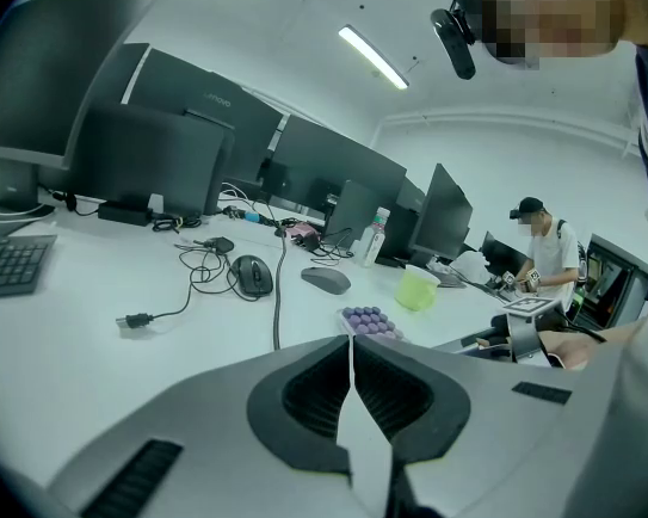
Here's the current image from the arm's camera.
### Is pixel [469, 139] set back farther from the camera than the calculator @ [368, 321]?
yes

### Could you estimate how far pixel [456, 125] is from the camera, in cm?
It's roughly 189.8cm from the lens.

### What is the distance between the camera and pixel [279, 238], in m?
It's about 0.514m away.

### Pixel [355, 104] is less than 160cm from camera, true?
no

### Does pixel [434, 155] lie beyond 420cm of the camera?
no

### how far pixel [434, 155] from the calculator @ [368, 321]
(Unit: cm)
Around 304.4cm, point to point.

